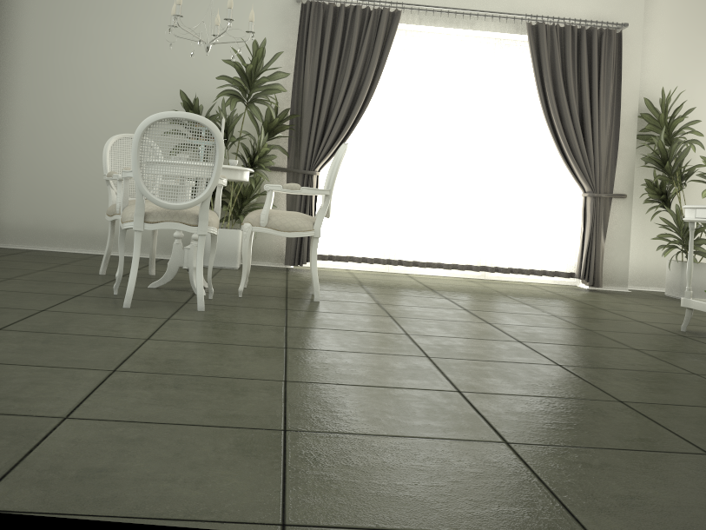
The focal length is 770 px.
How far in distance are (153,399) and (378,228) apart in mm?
5353

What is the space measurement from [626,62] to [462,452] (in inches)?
261

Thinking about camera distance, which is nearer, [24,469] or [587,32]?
[24,469]

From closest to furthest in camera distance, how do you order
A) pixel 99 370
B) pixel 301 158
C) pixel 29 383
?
pixel 29 383
pixel 99 370
pixel 301 158

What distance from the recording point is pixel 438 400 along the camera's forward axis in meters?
2.62

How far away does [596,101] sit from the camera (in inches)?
291

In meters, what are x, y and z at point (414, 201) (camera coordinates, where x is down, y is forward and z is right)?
(-0.63, 7.50, 0.60)

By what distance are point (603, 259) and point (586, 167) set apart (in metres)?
1.00

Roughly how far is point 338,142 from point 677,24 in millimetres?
3950

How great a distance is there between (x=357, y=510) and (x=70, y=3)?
6.88 metres

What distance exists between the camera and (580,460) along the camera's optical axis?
210 centimetres

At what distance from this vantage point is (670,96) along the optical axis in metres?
7.61

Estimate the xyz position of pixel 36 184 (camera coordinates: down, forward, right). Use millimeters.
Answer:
(-768, 7278, -3045)

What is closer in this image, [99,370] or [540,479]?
[540,479]

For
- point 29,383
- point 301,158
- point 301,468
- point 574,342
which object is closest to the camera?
point 301,468

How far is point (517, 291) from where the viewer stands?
22.6 feet

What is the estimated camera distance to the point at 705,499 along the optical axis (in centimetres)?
188

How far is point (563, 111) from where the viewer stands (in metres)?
7.40

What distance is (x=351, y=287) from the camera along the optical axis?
20.1 ft

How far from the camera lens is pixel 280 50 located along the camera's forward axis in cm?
737

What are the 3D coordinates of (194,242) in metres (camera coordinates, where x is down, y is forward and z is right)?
(-0.15, 4.99, -1.03)

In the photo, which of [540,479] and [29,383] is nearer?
[540,479]

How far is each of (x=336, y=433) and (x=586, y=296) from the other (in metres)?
5.20
